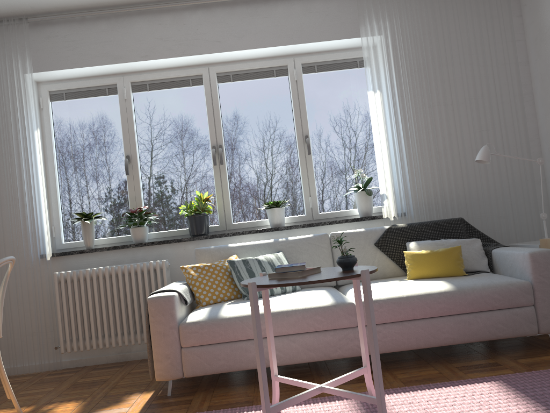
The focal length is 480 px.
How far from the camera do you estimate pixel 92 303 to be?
3.68 m

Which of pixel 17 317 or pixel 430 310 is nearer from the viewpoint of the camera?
pixel 430 310

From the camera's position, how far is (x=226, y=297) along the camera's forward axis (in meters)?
3.20

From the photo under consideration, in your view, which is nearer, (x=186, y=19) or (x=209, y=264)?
(x=209, y=264)

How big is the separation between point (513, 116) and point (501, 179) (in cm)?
54

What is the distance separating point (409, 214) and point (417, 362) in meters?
1.36

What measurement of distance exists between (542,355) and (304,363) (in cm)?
142

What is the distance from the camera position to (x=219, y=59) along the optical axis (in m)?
4.16

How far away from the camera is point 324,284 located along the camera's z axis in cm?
351

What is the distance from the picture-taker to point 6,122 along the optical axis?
386 centimetres

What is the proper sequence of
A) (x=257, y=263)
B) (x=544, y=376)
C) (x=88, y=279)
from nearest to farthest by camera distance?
1. (x=544, y=376)
2. (x=257, y=263)
3. (x=88, y=279)

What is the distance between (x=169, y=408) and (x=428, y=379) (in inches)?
55.5

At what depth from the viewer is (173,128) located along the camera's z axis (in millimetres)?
4225

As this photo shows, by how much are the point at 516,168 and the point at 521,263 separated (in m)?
1.30

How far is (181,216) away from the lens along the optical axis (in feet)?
13.7

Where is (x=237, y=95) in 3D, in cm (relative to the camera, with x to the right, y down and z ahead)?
(-34, -106, 425)

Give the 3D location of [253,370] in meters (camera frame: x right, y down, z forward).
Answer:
(-0.14, 1.03, 3.14)

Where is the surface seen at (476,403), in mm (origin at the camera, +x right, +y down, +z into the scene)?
(909, 850, 2152)

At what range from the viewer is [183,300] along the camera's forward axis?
2.89 meters

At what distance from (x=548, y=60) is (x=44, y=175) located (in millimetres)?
4268

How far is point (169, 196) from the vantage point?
419cm

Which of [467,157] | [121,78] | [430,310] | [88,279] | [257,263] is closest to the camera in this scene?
[430,310]

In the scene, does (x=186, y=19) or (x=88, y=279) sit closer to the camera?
(x=88, y=279)
